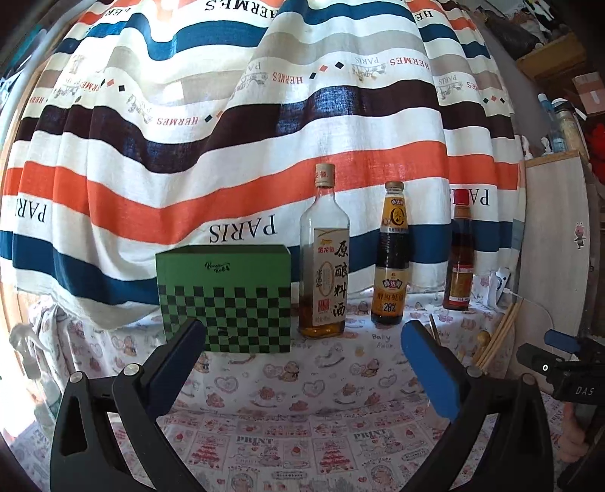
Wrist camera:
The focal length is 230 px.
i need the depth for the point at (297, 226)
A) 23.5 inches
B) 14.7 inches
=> B
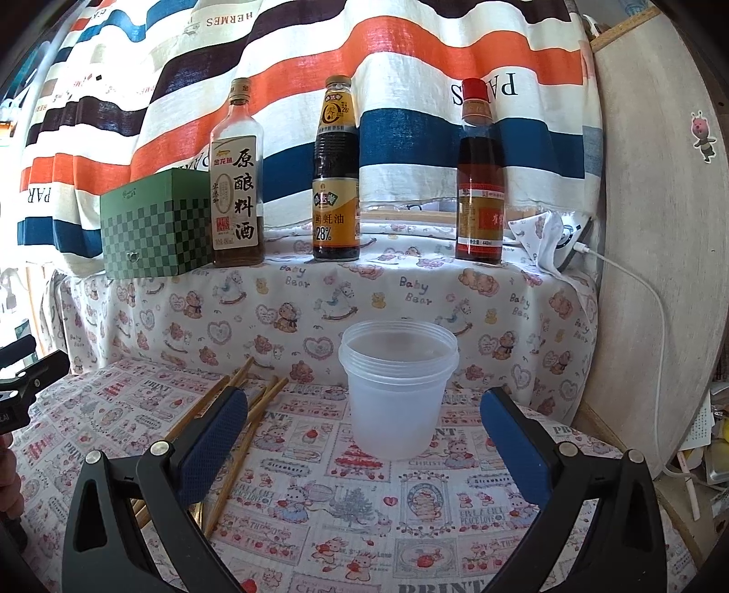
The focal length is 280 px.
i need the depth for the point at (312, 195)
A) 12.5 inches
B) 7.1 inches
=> A
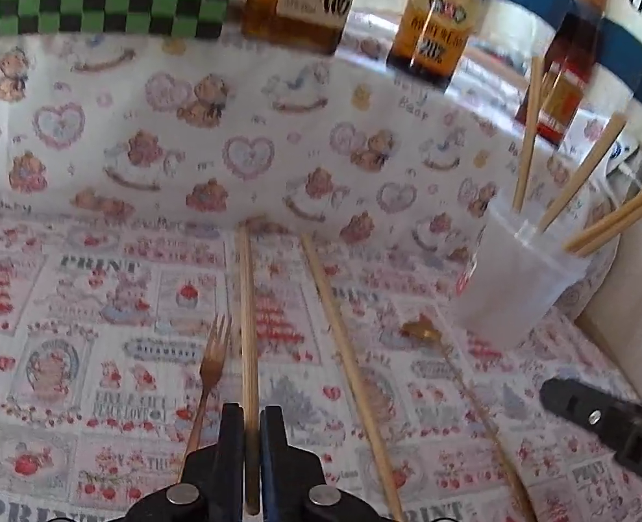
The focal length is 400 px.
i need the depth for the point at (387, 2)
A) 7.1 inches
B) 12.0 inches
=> B
